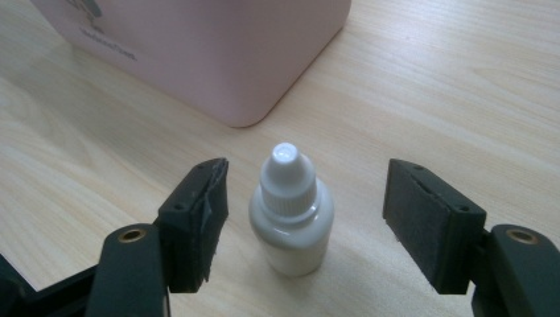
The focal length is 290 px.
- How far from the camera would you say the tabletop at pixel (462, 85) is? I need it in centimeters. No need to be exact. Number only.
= 19
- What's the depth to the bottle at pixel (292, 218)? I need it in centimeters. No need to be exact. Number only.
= 9
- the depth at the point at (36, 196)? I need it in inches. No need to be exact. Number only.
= 7
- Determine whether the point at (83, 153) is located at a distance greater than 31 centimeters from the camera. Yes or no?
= no
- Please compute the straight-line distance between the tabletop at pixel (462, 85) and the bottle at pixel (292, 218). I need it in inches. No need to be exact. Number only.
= 6
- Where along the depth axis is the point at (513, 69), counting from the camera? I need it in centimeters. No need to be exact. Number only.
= 19
